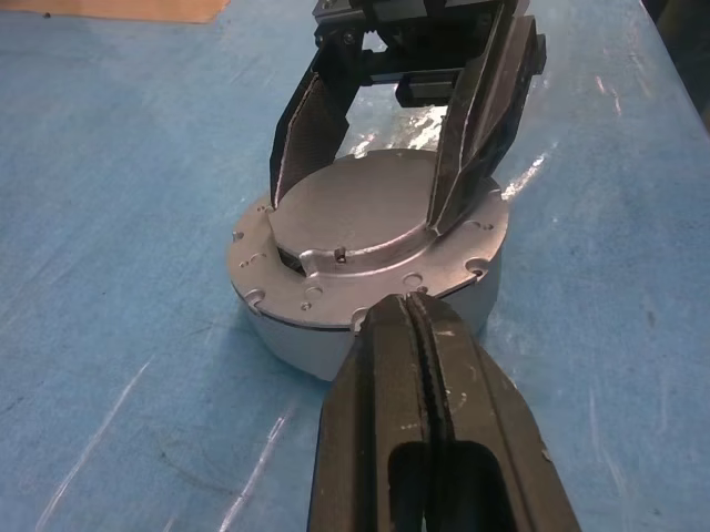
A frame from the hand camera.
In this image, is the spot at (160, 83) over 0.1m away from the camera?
yes

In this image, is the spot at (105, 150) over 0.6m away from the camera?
no

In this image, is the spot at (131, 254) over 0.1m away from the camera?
yes

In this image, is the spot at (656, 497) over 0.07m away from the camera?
yes

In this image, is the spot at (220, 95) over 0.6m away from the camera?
no

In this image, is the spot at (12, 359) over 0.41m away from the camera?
no

